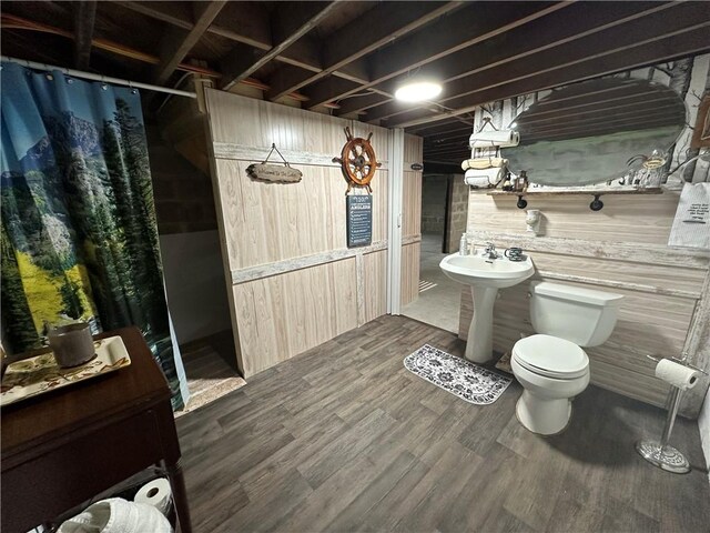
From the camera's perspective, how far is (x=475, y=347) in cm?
234

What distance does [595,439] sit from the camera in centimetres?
161

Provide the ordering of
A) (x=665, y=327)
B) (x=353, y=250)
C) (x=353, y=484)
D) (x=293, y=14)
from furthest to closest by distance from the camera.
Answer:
1. (x=353, y=250)
2. (x=665, y=327)
3. (x=353, y=484)
4. (x=293, y=14)

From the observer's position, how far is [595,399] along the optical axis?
75.7 inches

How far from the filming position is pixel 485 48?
1533 mm

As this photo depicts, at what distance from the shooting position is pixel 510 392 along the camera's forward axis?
199cm

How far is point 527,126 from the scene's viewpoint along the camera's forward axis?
211 centimetres

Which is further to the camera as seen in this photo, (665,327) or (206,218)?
(206,218)

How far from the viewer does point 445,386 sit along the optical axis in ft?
6.81

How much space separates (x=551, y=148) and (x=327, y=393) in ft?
8.05

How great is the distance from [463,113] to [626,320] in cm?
209

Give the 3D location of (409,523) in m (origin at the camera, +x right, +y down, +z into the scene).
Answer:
(0.24, 1.14, 1.23)

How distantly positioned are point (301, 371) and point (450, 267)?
58.2 inches

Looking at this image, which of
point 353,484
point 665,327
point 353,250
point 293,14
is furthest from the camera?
point 353,250

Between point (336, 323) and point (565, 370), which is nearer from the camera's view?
point (565, 370)

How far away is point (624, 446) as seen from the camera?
1.56 m

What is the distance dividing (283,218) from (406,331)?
1715mm

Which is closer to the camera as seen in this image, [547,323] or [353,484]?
[353,484]

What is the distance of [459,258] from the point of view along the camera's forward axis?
2303 millimetres

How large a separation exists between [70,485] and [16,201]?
1325 millimetres

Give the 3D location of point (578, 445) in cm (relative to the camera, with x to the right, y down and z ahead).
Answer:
(127, 102, 157)

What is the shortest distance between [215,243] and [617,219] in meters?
3.39

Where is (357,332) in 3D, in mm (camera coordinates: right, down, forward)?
(30, 702, 2943)
